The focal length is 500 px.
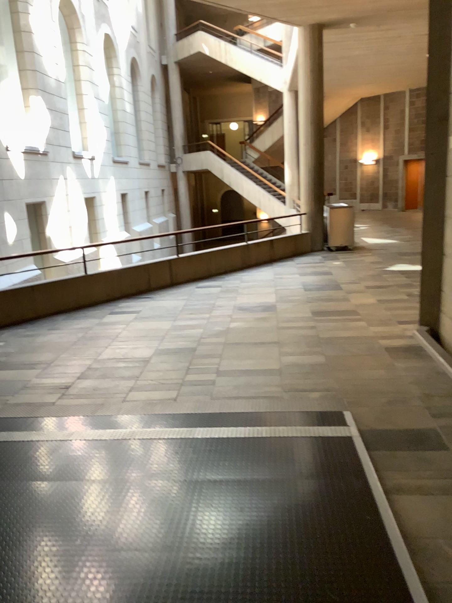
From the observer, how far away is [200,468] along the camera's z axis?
119 inches

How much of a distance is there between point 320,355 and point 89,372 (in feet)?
7.46

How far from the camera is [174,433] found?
3535 mm

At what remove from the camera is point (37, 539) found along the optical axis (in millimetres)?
2422

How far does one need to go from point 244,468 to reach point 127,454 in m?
0.81

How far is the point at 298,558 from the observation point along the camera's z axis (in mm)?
2211

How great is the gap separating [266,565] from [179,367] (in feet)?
9.36

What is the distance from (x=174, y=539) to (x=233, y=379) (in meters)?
2.20

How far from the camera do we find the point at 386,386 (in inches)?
163

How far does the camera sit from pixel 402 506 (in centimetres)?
268

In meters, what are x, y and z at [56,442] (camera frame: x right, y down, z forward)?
(-1.19, 1.04, 3.51)

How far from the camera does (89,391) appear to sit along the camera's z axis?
4422mm

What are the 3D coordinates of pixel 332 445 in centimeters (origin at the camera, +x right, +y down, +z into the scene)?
(69, 97, 322)

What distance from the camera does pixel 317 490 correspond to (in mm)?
2730

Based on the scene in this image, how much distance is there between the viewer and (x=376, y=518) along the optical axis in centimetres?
246

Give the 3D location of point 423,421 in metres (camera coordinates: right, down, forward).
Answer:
(1.42, 0.91, 3.57)

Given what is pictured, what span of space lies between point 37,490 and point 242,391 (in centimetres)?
184
